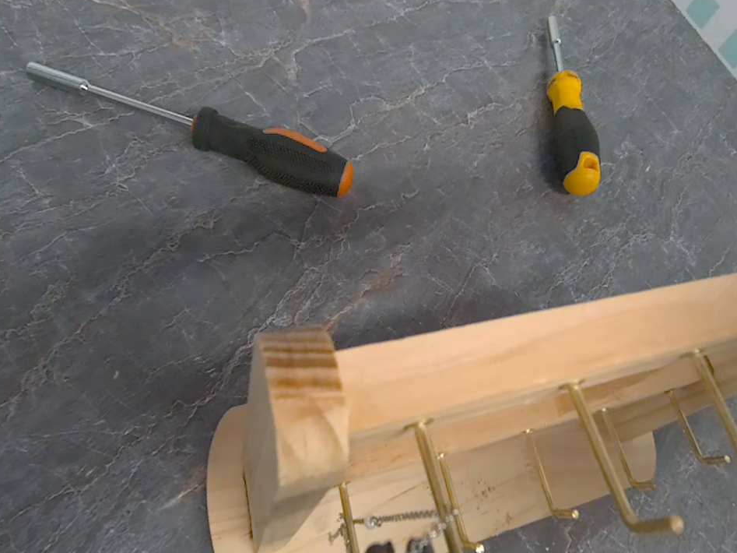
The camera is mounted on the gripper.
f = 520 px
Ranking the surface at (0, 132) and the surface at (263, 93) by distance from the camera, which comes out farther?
the surface at (263, 93)
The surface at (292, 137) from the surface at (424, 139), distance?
0.113 metres
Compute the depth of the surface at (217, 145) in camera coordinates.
0.320 metres
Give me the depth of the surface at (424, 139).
0.386 metres
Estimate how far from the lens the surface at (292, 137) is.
0.316 metres
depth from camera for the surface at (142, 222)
0.304 metres
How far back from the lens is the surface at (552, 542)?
0.276 metres
